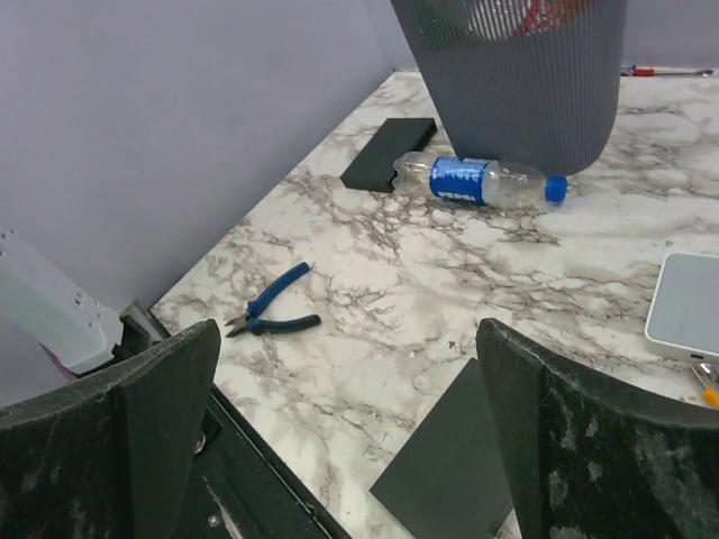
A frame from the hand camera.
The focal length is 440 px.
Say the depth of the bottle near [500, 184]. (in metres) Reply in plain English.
Relative to the camera, the bottle near [500, 184] sits at a depth of 0.548 m.

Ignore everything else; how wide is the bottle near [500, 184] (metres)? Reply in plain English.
Measured across, the bottle near [500, 184] comes to 0.055 m.

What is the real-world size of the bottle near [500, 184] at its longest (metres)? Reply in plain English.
Lengthwise, the bottle near [500, 184] comes in at around 0.225 m.

